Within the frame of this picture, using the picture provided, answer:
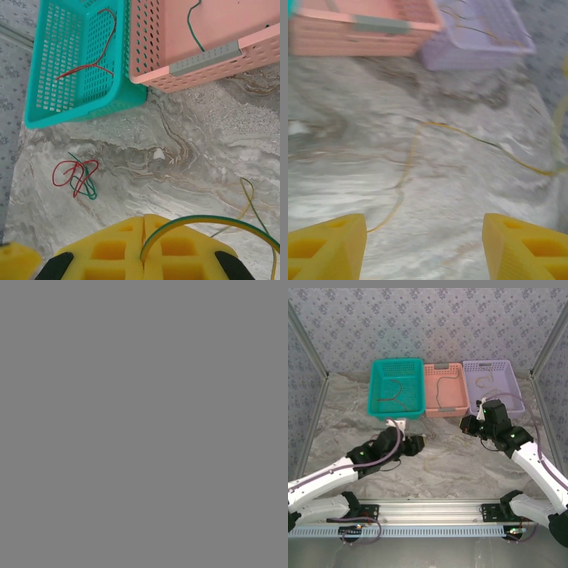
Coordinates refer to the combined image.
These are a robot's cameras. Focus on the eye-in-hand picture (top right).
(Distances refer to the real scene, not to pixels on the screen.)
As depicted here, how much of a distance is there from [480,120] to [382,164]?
0.225m

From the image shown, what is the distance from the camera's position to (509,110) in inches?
19.83

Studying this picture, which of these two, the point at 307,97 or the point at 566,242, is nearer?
the point at 566,242

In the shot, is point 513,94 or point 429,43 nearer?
point 429,43

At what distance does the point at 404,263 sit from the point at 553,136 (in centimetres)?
47.5

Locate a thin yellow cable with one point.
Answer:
(410, 158)

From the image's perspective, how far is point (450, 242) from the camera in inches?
12.20

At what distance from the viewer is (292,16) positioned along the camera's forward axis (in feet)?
0.717

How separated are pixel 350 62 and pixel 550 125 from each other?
50.0cm

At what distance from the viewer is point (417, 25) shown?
1.002 feet

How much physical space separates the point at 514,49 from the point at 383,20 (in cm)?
27.4

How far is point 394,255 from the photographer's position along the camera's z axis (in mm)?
263

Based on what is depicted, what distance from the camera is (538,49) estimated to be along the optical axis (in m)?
0.664

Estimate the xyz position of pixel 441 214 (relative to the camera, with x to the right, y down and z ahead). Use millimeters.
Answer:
(19, 104, 317)

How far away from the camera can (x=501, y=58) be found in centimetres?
46.7

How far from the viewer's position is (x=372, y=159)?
292mm

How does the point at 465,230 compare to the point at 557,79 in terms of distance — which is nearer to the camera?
the point at 465,230

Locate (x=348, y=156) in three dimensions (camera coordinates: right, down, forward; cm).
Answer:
(-9.7, 2.0, 27.6)
